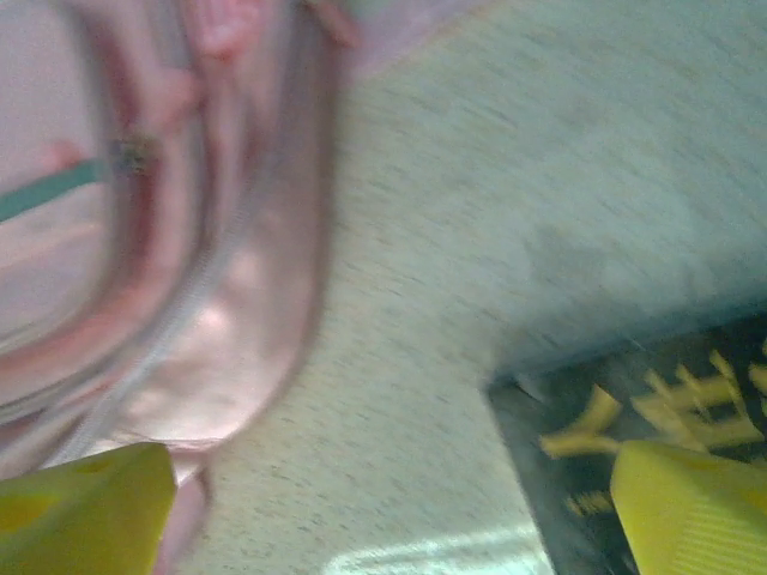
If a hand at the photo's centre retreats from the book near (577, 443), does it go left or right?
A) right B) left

B) left

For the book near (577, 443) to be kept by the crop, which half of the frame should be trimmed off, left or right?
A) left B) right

A) left

